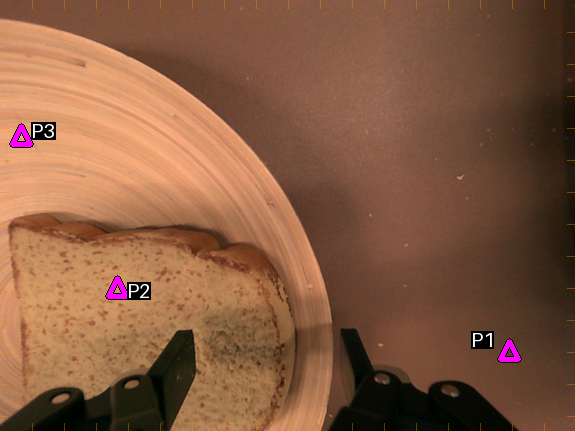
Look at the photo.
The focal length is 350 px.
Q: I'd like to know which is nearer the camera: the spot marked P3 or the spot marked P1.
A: the spot marked P3
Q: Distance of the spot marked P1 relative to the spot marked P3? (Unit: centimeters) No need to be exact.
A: Around 29 cm, point to point.
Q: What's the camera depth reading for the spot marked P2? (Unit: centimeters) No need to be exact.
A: Maybe 17 cm.
